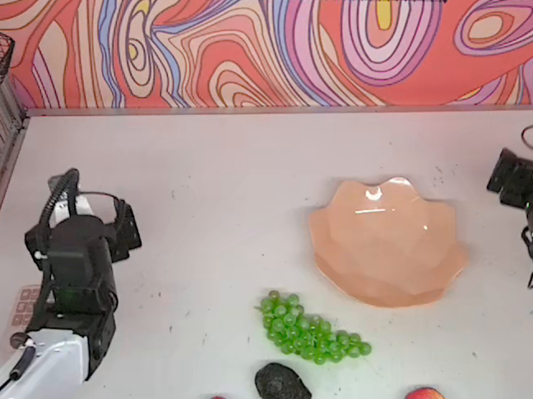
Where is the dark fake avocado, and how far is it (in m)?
(276, 382), 0.828 m
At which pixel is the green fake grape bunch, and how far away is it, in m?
(287, 324), 0.878 m
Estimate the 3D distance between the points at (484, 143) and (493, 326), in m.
0.40
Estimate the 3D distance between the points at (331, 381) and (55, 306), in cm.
41.8
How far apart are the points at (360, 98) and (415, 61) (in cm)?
14.0
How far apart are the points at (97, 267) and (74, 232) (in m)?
0.05
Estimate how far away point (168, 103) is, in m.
1.26
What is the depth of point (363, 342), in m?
0.91
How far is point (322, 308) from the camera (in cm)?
95.7
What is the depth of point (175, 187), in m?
1.11
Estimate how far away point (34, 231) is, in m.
0.79
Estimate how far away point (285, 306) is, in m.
0.91
